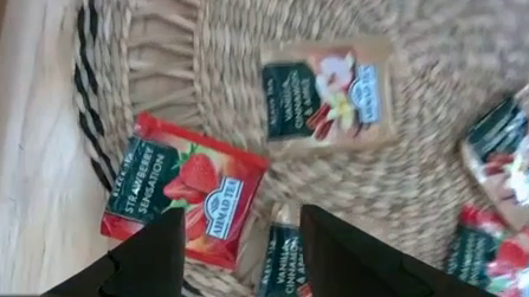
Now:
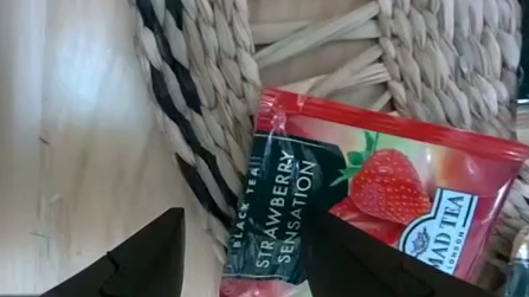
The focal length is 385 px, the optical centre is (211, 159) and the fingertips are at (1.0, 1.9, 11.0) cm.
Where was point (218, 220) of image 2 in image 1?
[108, 190]
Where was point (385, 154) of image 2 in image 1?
[199, 155]
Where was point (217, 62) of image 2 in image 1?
[112, 111]
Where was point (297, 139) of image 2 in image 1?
[155, 142]
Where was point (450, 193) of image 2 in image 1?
[229, 179]
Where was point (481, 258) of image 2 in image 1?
[250, 217]
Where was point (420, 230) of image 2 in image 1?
[214, 197]
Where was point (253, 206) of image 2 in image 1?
[127, 174]
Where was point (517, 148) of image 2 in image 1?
[264, 159]
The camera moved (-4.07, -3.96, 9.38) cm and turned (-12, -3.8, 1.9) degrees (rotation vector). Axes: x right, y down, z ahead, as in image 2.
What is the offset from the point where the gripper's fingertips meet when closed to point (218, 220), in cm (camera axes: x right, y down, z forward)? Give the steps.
In image 1: (108, 190)
Lens distortion: small
Without the rotation = (108, 190) rotated by (12, 3.8, -1.9) degrees = (134, 112)
Shift in y = 112 − 220 = -108 px
Pixels from centre = 112 − 159 = -47 px
Depth = (focal length × move down − pixels from centre × move ahead) / shift = (385 × (-3.96) − (-47) × 9.38) / (-108) = (-1524.6 − (-440.86)) / (-108) = -1083.74 / (-108) = 10.0 cm
Right of the camera = (x − centre x) × depth / focal length = (218 − 211) × 10.0 / 385 = 0.2 cm
Down from the camera = (y − centre y) × depth / focal length = (220 − 159) × 10.0 / 385 = 1.6 cm
From the fingertips = (right, down, depth) − fingertips = (0.2, 1.6, 10.0) − (1.0, 1.9, 11.0) = (-0.8, -0.3, -1.0) cm
Between the fingers? yes
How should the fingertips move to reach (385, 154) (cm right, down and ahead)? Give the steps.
In image 1: (199, 155)
Lens distortion: small
Without the rotation = (199, 155) rotated by (12, 3.8, -1.9) degrees = (223, 73)
Shift in x = 223 − 385 = -162 px
Pixels from centre = 223 − 211 = 12 px
Depth = (focal length × move right − pixels from centre × move ahead) / shift = (385 × (-4.07) − 12 × 9.38) / (-162) = (-1566.95 − 112.56) / (-162) = -1679.51 / (-162) = 10.4 cm
Right of the camera = (x − centre x) × depth / focal length = (385 − 211) × 10.4 / 385 = 4.7 cm
Down from the camera = (y − centre y) × depth / focal length = (154 − 159) × 10.4 / 385 = -0.1 cm
From the fingertips = (right, down, depth) − fingertips = (4.7, -0.1, 10.4) − (1.0, 1.9, 11.0) = (3.7, -2.0, -0.6) cm
Between the fingers? no
